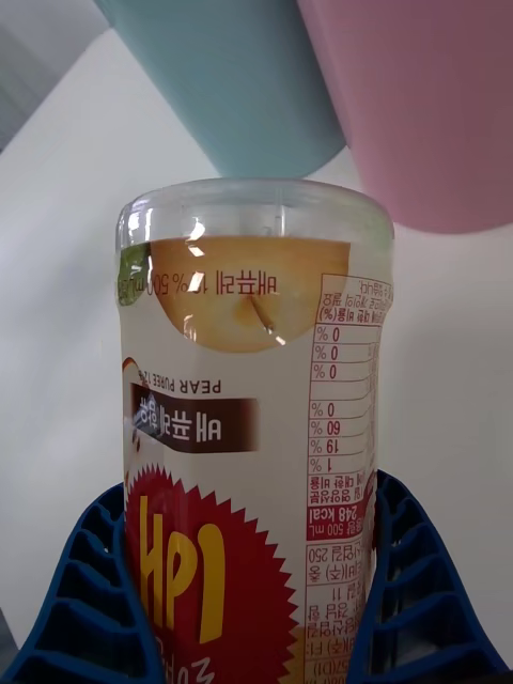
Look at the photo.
[request] which is deeper the spot at pixel x=95, y=420 or the spot at pixel x=444, y=538
[reply] spot at pixel x=95, y=420
[request] distance from camera to the spot at pixel x=384, y=17? [cm] Leave out the unit.
[reply] 16.1
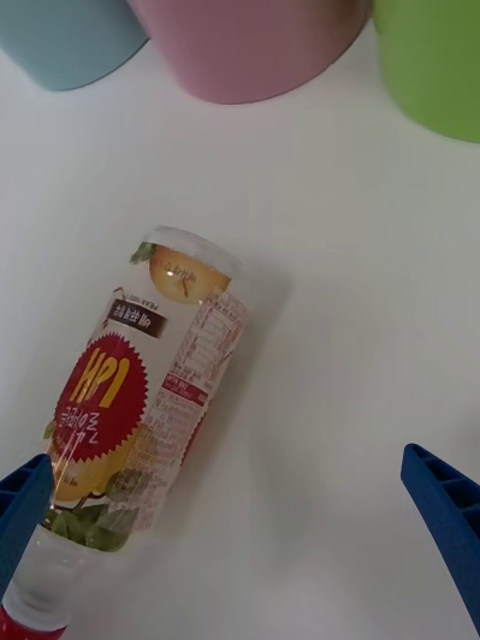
[request] which is deeper the spot at pixel x=294, y=626 or the spot at pixel x=227, y=456
[reply] spot at pixel x=227, y=456
[request] distance from camera to the spot at pixel x=374, y=181? [cm] Leave out the unit.
[reply] 26.6
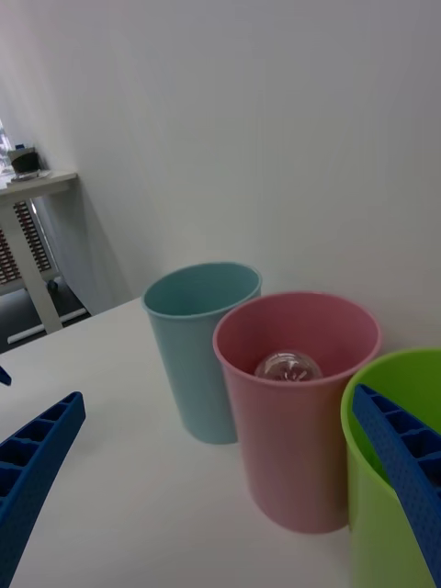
[request] which is deeper the spot at pixel x=113, y=39 or the spot at pixel x=140, y=257
[reply] spot at pixel x=140, y=257
[request] distance from camera to the spot at pixel x=150, y=120? [cm] Leave out the unit.
[reply] 78.8
